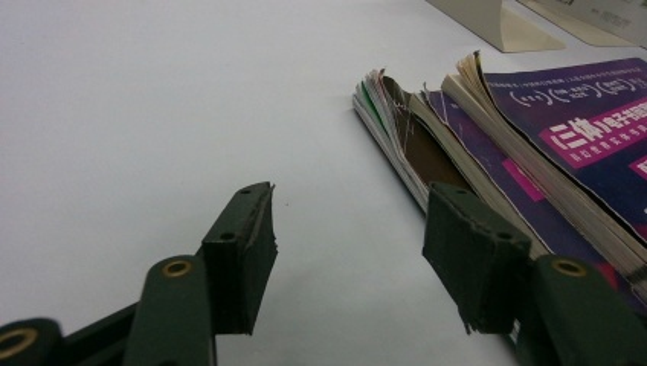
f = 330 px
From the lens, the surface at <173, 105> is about 7 inches away.
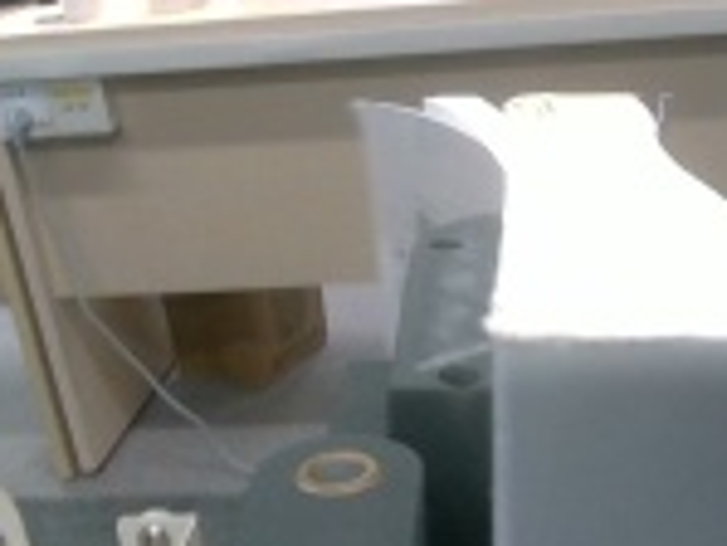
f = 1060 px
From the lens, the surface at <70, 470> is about 72 inches away.
